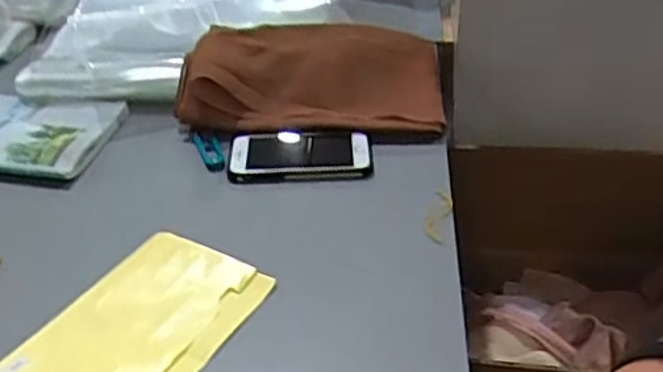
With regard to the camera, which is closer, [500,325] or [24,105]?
[24,105]

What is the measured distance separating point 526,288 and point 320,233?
0.460 m

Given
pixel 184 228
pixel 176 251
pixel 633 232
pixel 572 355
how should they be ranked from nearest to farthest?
pixel 176 251 → pixel 184 228 → pixel 572 355 → pixel 633 232

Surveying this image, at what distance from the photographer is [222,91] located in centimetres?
71.4

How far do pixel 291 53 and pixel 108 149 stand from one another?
203mm

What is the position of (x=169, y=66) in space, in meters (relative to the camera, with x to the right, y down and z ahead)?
(-0.169, -0.124, 0.782)

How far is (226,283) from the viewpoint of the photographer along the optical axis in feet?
1.918

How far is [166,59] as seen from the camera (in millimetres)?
796

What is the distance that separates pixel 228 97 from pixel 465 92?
1.288 feet

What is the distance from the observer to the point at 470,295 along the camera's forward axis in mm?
1014

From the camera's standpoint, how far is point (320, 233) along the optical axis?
670 mm

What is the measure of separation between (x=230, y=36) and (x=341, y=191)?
0.663ft

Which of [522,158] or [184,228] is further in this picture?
[522,158]

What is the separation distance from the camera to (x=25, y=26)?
2.941 feet

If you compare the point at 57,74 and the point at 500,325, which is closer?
the point at 57,74

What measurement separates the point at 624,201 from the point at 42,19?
0.758m

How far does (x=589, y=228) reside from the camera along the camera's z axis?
1030 millimetres

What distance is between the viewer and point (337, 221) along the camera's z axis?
2.193 feet

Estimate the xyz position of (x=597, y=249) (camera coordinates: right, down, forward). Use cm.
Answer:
(37.3, 8.9, 106.4)

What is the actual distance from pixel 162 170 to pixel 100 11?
0.315 metres

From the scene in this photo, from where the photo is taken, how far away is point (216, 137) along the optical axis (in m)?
0.732

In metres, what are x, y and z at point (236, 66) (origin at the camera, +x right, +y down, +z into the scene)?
(-0.092, -0.116, 0.729)

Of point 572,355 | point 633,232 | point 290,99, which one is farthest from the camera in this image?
point 633,232
